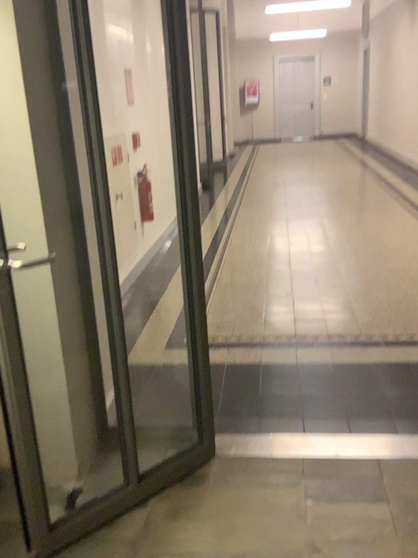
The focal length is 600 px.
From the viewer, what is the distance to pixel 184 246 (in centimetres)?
234

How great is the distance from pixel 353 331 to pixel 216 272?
125cm

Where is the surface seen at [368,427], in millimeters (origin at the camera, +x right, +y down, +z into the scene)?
(696, 648, 2625)

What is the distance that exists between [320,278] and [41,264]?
276 cm

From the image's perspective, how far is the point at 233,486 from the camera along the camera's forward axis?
2334 mm

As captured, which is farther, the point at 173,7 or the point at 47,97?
the point at 47,97

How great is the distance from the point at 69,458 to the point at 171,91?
4.85 feet

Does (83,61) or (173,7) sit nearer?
(83,61)

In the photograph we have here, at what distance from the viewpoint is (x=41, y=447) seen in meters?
2.37

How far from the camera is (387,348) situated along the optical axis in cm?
347

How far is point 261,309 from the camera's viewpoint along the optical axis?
4010mm

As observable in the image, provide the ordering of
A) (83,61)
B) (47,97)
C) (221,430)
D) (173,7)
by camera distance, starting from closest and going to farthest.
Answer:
(83,61)
(173,7)
(47,97)
(221,430)

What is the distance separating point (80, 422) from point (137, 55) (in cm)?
145

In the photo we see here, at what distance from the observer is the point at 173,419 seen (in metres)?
2.62

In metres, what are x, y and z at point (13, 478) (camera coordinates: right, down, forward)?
(-0.67, 0.68, 2.05)

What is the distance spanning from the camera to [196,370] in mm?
2428

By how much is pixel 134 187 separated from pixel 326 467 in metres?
1.35

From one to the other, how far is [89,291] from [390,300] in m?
2.60

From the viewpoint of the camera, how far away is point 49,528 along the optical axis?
2044 millimetres

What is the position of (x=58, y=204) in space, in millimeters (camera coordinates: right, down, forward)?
(-556, -274, 2199)

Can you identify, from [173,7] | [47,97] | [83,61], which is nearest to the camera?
[83,61]

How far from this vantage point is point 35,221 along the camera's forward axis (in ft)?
7.18

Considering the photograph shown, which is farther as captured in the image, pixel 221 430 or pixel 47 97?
pixel 221 430
